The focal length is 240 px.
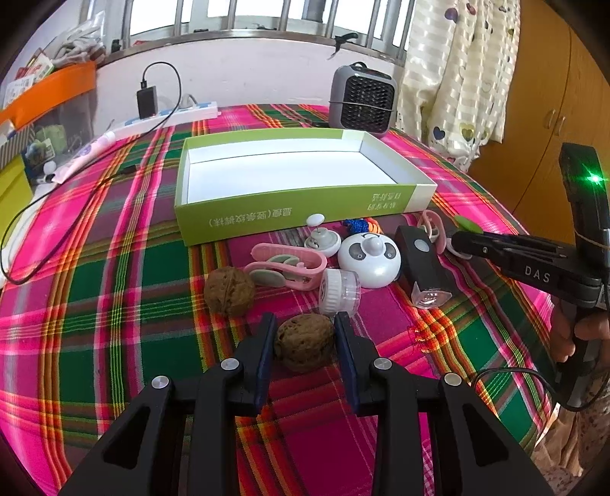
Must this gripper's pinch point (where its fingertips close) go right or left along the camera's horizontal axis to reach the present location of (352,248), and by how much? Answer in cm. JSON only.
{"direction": "right", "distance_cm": 3.1}

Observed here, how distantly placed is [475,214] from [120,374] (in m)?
0.40

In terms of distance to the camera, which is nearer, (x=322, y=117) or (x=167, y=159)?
(x=167, y=159)

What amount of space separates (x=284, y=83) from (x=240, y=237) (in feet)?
1.89

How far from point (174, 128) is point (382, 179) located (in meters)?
0.37

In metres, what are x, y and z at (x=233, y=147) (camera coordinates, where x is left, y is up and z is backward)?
(0.084, 0.131, -0.242)

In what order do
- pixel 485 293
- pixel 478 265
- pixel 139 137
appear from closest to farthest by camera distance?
1. pixel 485 293
2. pixel 478 265
3. pixel 139 137

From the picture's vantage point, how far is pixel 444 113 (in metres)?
0.58

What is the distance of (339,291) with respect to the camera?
0.389 feet

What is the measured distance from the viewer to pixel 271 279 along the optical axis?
137mm

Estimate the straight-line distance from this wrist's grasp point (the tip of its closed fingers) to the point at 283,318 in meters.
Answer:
0.01

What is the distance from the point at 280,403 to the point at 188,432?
0.05 m

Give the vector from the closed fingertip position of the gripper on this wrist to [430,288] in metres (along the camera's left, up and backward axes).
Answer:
(-0.078, 0.017, -0.001)

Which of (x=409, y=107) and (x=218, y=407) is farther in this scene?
(x=409, y=107)

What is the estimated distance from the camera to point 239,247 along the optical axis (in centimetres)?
16.2

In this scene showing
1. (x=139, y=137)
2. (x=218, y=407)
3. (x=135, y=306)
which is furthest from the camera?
(x=139, y=137)

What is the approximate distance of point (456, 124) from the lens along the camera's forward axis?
1.976ft

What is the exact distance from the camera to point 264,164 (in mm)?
247

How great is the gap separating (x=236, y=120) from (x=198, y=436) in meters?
0.46

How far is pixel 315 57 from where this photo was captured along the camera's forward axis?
1.545 ft

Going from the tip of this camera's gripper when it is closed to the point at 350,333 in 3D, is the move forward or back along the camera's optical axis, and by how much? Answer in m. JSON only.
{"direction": "back", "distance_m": 0.035}

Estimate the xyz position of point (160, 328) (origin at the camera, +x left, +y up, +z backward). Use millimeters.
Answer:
(84, -40, -114)

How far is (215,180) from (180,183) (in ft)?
0.19

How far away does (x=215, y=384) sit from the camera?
0.209 ft

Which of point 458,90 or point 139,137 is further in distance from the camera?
point 458,90

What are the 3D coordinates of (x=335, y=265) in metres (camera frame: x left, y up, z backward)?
(-0.021, -0.004, -0.161)

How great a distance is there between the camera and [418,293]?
0.13 metres
